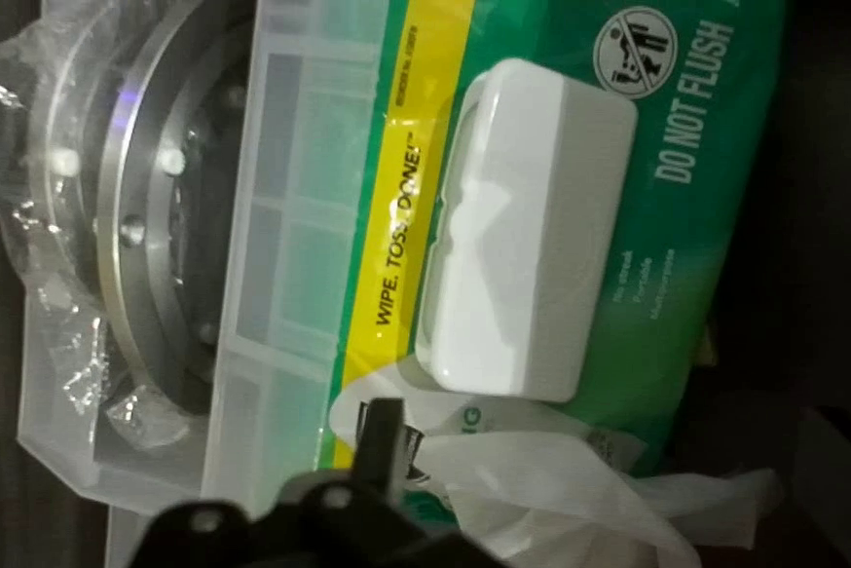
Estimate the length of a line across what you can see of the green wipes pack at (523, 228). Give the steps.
Physical span ≈ 13.2 cm
Endpoints: (361, 203), (723, 259)
Apparent span = √((723 − 361)² + (259 − 203)²) = 366 px
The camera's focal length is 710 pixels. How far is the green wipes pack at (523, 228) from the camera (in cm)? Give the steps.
Depth = focal length × physical span ÷ apparent span = 710 × 13.2 ÷ 366 = 25.6 cm
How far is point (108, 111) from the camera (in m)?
0.243
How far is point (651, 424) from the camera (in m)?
0.279
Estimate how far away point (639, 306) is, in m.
0.261
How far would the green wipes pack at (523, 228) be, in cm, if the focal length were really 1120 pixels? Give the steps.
Depth = focal length × physical span ÷ apparent span = 1120 × 13.2 ÷ 366 = 40.4 cm
